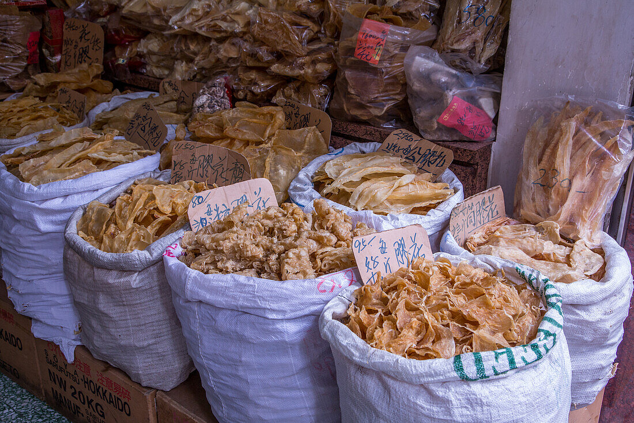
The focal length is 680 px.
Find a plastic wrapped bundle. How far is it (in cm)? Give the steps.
Location: (377, 70)
Opposite edges: (366, 121), (385, 7)
Size in the image = √((385 − 366)² + (121 − 7)²) = 116 px
Real size ≈ 35.4 cm
Distance = focal length × real size / size in the image = 680 × 35.4 / 116 = 207.5 cm
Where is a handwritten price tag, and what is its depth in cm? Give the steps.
Location: (229, 201)
Opposite edges: (187, 214), (272, 188)
Size in the image = √((272 − 187)² + (214 − 188)²) = 89 px
Real size ≈ 22.5 cm
Distance = focal length × real size / size in the image = 680 × 22.5 / 89 = 171.9 cm
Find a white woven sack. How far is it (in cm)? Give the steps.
Location: (455, 377)
Opposite edges: (336, 374), (569, 369)
Size in the image = √((569 − 336)² + (374 − 369)²) = 233 px
Real size ≈ 39.0 cm
Distance = focal length × real size / size in the image = 680 × 39.0 / 233 = 113.8 cm
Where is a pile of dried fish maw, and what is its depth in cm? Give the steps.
Location: (443, 311)
Opposite edges: (348, 311), (544, 311)
Size in the image = 544 − 348 = 196 px
Real size ≈ 36.0 cm
Distance = focal length × real size / size in the image = 680 × 36.0 / 196 = 124.9 cm
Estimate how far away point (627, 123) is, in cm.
163.8
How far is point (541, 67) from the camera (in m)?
1.820
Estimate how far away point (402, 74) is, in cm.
203.1
